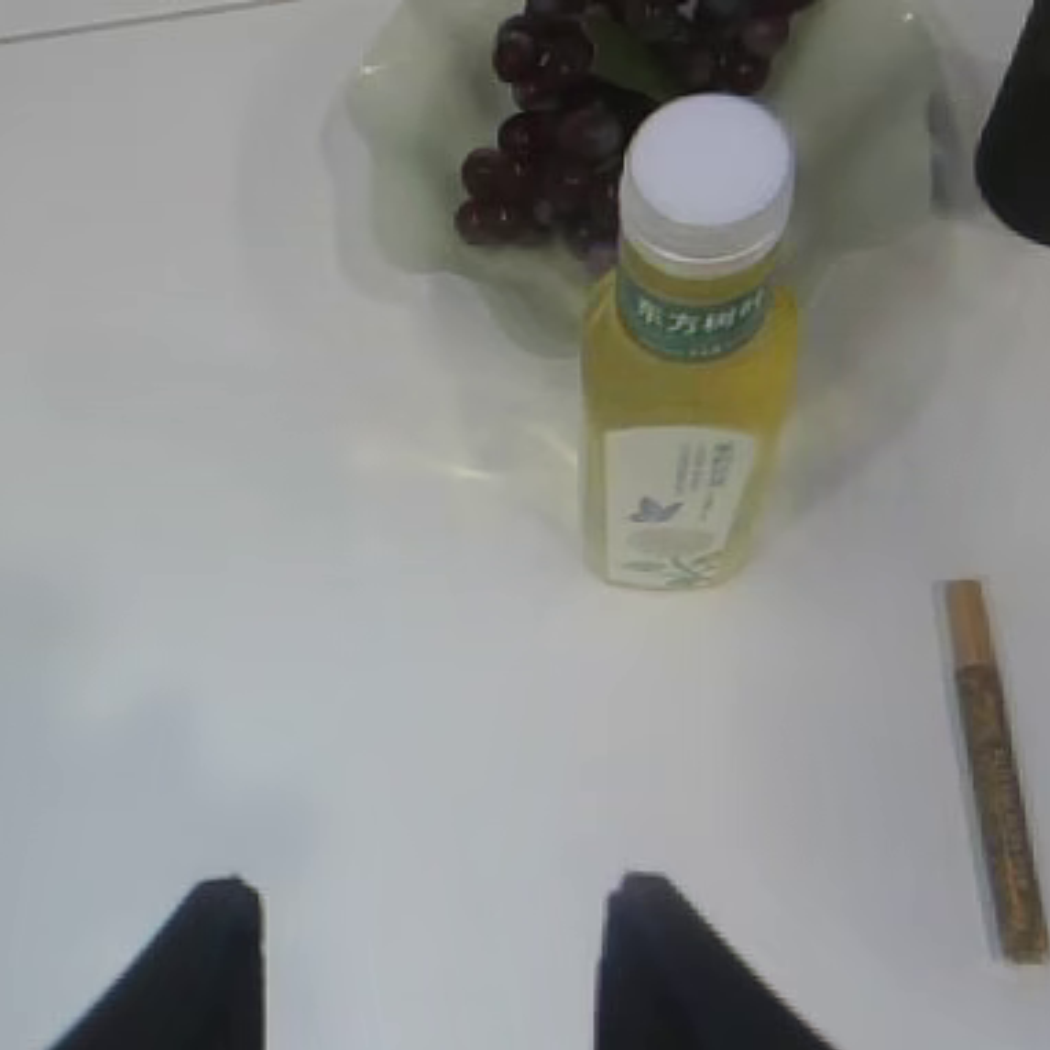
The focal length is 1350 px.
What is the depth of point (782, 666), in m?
0.48
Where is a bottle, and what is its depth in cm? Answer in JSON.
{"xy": [691, 331], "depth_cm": 35.3}
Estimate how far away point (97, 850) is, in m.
0.49
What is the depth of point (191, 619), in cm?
51.5
